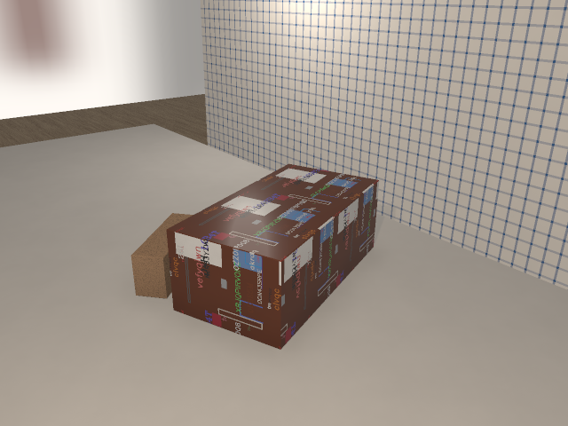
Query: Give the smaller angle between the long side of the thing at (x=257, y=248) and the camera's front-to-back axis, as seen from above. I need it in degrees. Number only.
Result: 29
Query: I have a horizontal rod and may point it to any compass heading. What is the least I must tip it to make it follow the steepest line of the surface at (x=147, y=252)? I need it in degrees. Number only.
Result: 2
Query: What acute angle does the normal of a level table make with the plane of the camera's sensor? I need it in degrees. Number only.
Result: 23
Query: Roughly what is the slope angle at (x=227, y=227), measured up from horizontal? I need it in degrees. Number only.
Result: 0
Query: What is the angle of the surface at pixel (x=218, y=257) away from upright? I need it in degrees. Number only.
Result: 0
